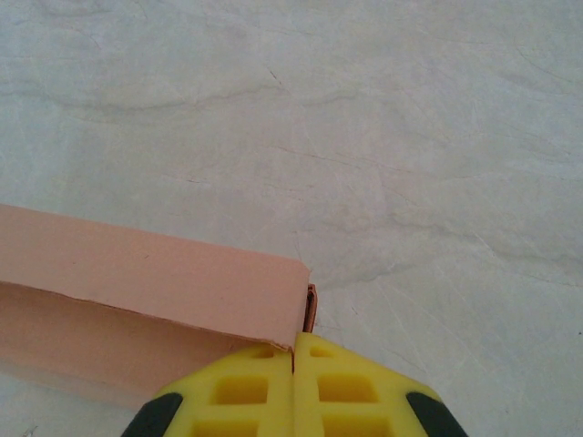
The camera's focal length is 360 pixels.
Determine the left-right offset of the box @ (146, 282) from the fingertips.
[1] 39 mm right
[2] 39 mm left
2
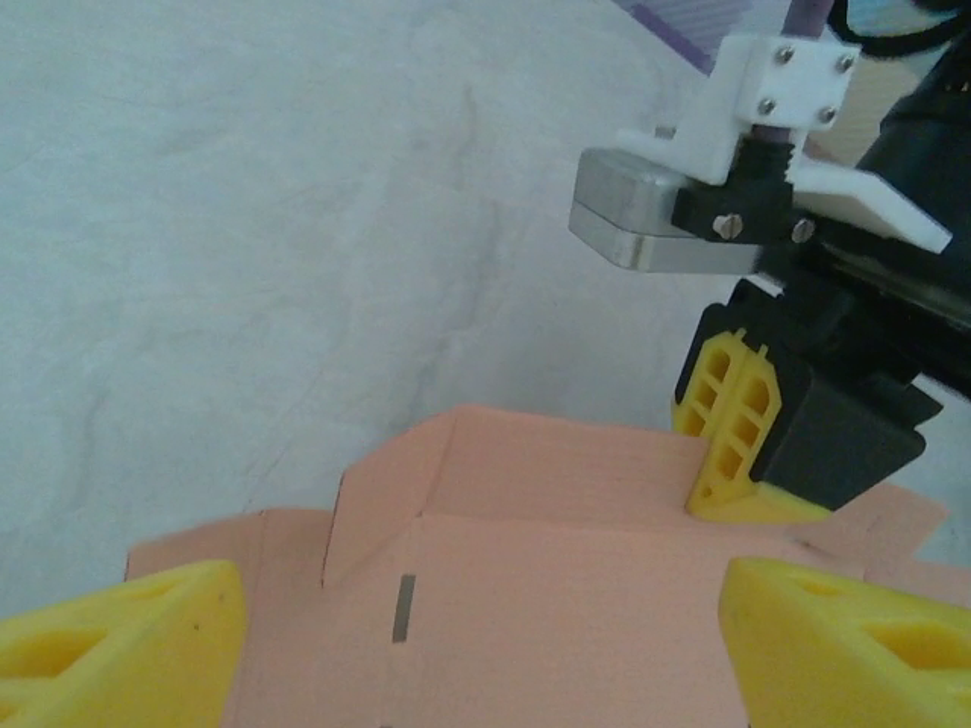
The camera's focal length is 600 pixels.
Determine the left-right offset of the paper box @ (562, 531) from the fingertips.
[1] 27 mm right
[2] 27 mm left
1
